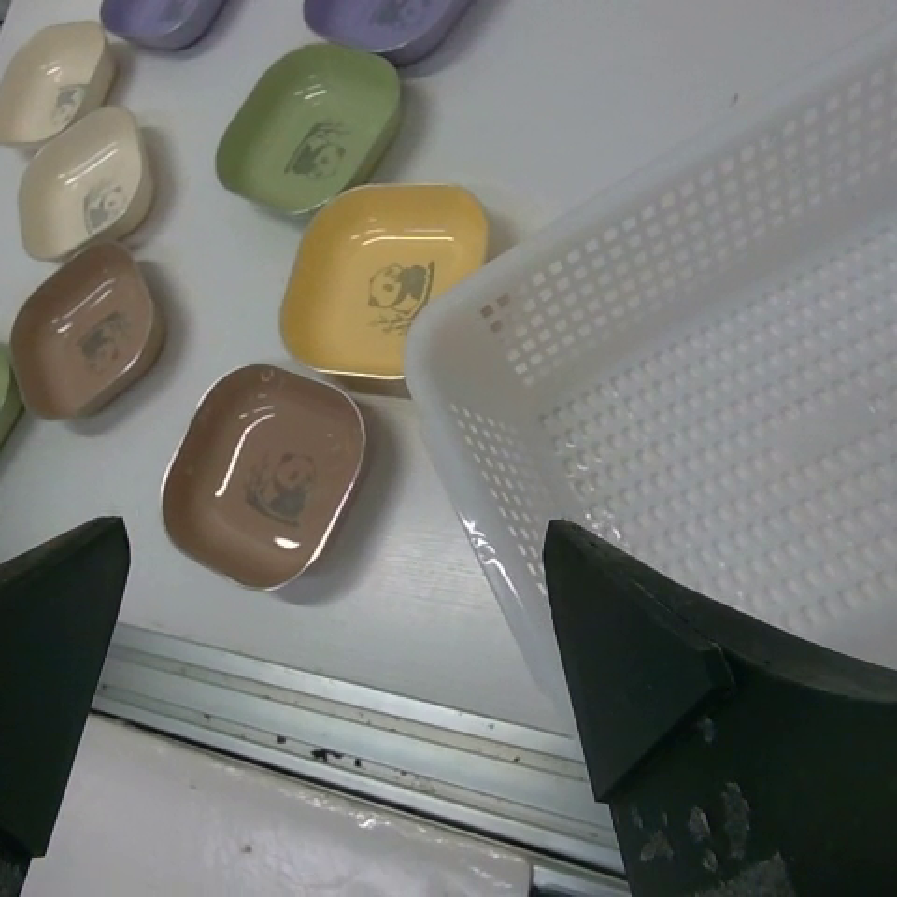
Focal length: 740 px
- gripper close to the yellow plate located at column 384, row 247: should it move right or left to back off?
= left
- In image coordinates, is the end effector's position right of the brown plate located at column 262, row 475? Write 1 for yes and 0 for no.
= 1
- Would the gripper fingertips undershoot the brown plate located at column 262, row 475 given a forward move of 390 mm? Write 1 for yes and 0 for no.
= 0
